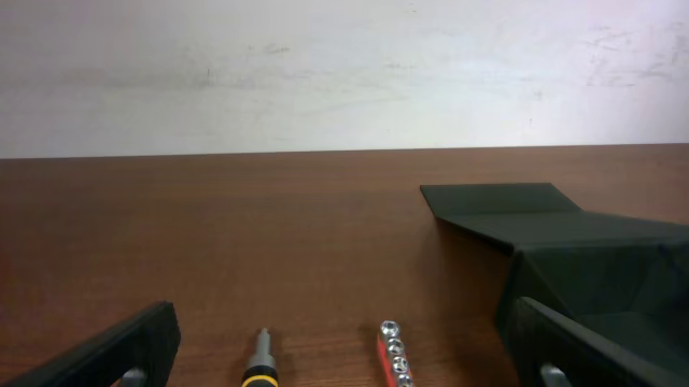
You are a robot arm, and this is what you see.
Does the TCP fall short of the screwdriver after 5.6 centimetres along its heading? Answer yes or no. Yes.
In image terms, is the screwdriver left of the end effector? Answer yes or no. Yes.
